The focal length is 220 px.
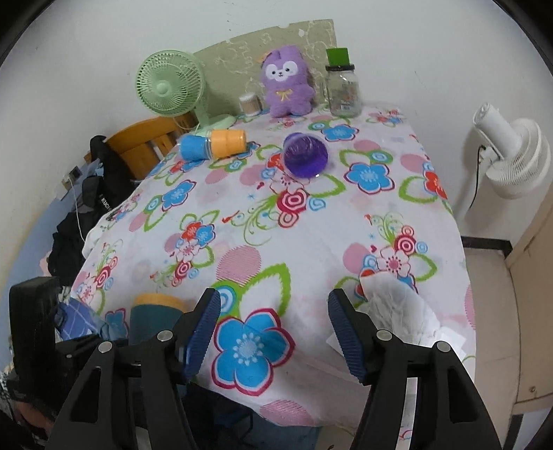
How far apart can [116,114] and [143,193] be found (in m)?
0.70

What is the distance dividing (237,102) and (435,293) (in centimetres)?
76.4

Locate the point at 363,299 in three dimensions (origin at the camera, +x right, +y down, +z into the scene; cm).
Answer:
(8.7, 7.3, 19.4)

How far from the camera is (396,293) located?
182 millimetres

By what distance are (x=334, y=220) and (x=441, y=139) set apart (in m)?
0.64

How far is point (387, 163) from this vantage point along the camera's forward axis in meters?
0.33

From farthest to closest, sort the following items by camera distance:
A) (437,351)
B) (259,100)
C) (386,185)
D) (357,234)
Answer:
(259,100), (386,185), (357,234), (437,351)

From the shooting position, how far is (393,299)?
0.587ft

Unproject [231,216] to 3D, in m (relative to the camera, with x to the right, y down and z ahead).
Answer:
(-0.069, -0.013, 0.325)

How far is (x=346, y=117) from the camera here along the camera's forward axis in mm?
486

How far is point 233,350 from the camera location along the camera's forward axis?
0.19 meters

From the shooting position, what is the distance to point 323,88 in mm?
561

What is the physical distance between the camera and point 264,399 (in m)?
0.15

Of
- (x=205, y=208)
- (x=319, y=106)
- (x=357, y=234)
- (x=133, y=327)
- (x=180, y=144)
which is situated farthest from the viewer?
(x=319, y=106)

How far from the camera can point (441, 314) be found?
15.3 cm

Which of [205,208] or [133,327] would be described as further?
[205,208]

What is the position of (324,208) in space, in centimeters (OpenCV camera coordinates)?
(6.6, -2.4, 29.0)

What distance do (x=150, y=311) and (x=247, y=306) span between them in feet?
0.34

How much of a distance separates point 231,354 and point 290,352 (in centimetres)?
6.0

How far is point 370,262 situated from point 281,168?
0.782 ft

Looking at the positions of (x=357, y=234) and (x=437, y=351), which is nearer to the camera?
(x=437, y=351)

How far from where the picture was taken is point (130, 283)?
0.934ft

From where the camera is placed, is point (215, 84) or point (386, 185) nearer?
point (386, 185)
